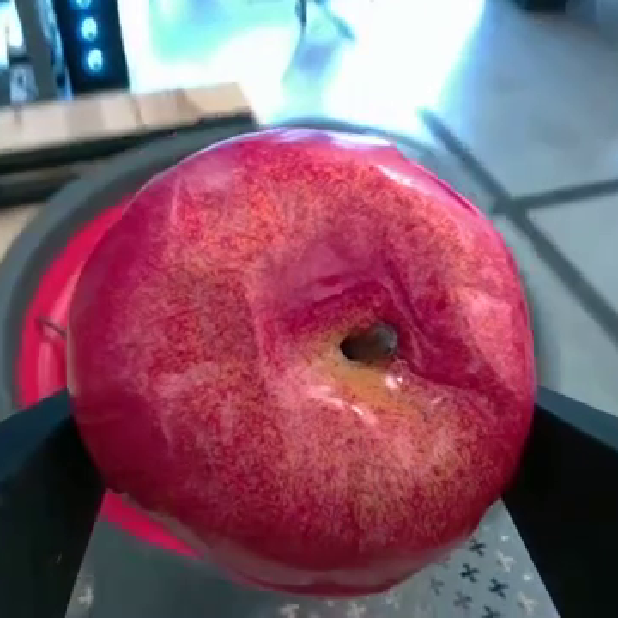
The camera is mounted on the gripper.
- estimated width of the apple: 7 cm.
